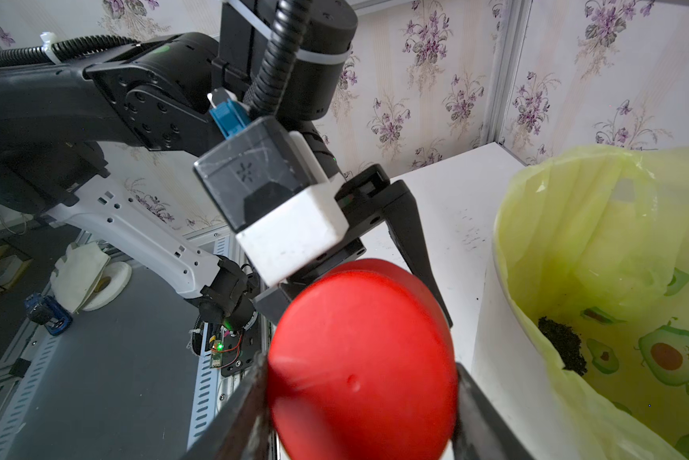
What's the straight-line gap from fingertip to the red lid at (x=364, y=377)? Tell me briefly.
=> Right now, the red lid at (x=364, y=377) is 0.6 inches from the gripper tips.
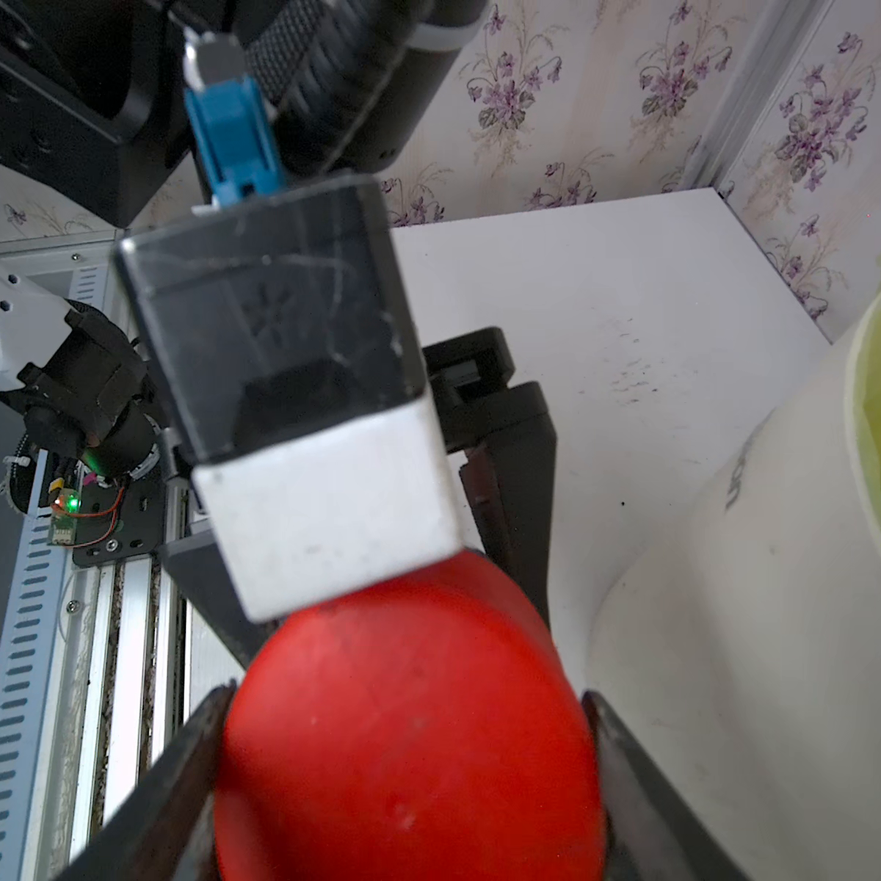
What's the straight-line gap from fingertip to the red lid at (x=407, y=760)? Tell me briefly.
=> Right now, the red lid at (x=407, y=760) is 0.7 inches from the gripper tips.
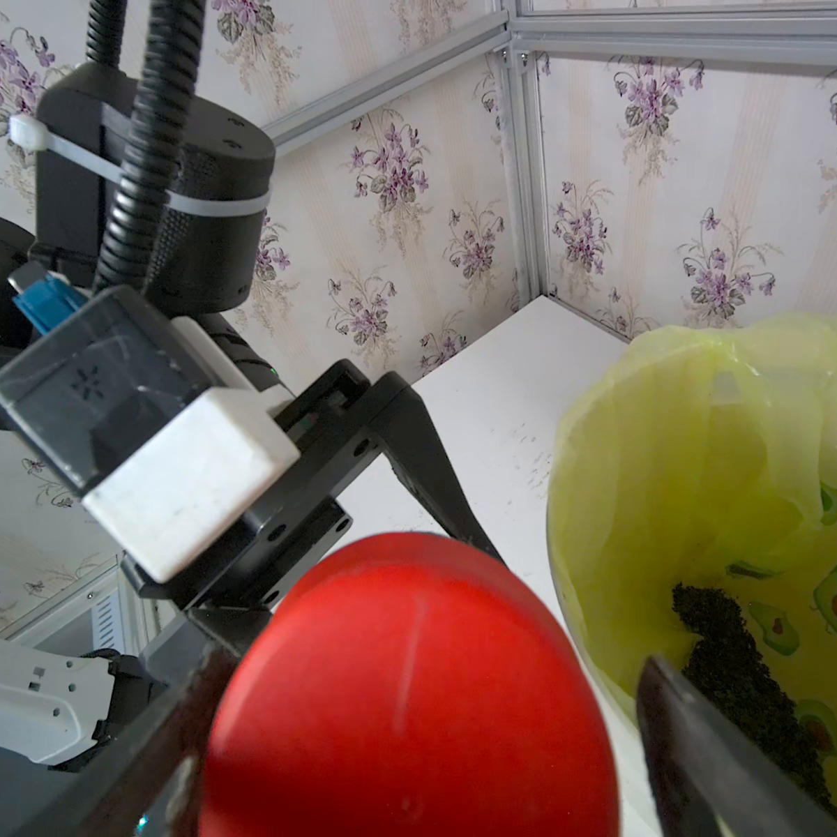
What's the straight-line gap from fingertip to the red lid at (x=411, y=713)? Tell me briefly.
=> Right now, the red lid at (x=411, y=713) is 0.9 inches from the gripper tips.
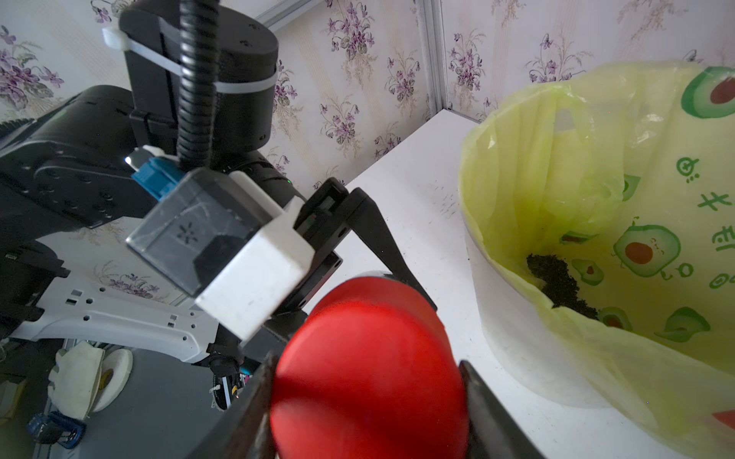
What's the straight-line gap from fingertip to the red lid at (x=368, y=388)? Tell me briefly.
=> Right now, the red lid at (x=368, y=388) is 0.7 inches from the gripper tips.
